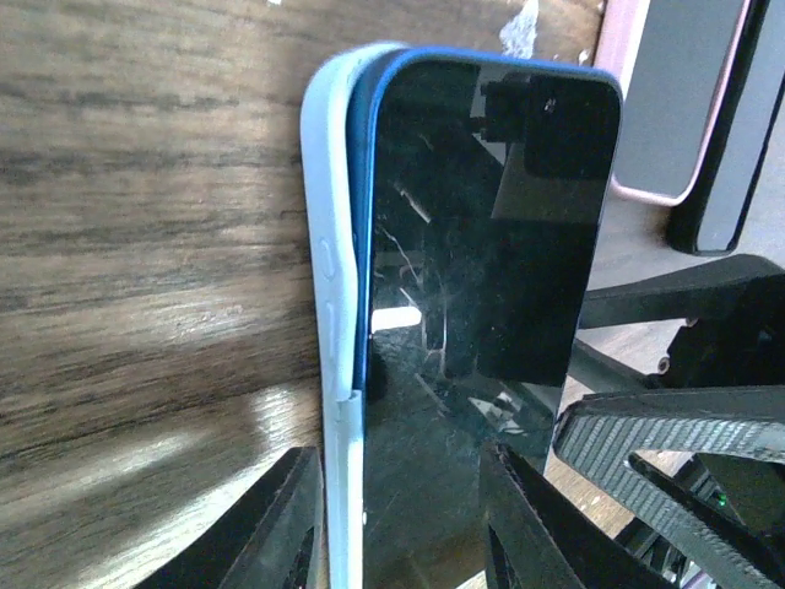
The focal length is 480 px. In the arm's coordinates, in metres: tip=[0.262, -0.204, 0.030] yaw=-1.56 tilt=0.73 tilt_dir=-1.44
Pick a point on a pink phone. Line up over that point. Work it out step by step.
Pink phone: at (669, 49)
Spot straight below the gripper: (367, 449)
Gap right in the picture ≈ 0.120 m
Gap up in the picture ≈ 0.086 m
Picture right, in the arm's axes = (cos(yaw), sin(yaw)) = (cos(-1.56), sin(-1.56)) = (0.011, -1.000)
Picture up, in the arm's axes = (-sin(yaw), cos(yaw)) = (1.000, 0.011)
Move = gap right × picture right + gap up × picture up = 0.120 × (0.011, -1.000) + 0.086 × (1.000, 0.011) = (0.087, -0.119) m
Goal = tip + move = (0.262, -0.204) + (0.087, -0.119) = (0.349, -0.323) m
Distance to move = √(0.087² + (-0.119)²) = 0.147 m
Lined up to begin with (within 0.02 m)? 0.147 ≥ 0.02, so no
